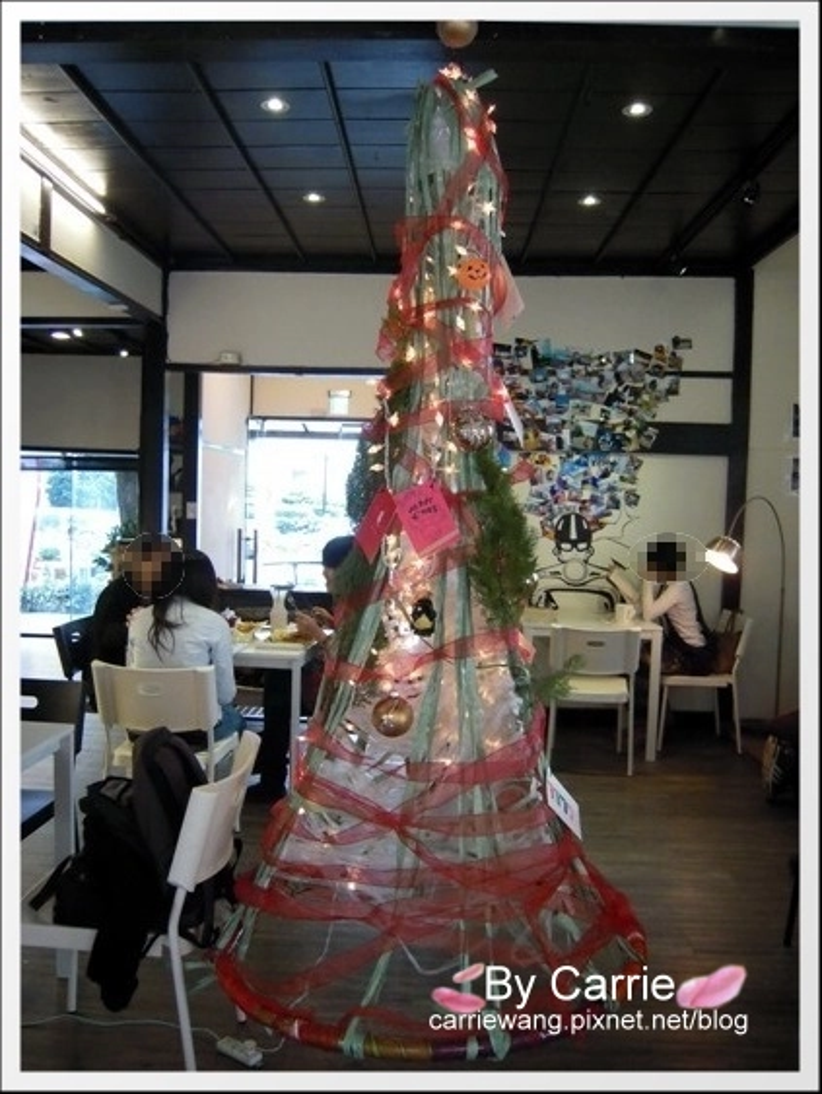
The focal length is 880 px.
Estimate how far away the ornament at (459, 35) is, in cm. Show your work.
Edge pixels: (436, 31), (477, 31)
Actual size ~ 12.2 cm
Size in the image = 477 - 436 = 41 px
Distance = focal length * actual size / size in the image = 880 * 12.2 / 41 = 261.9 cm
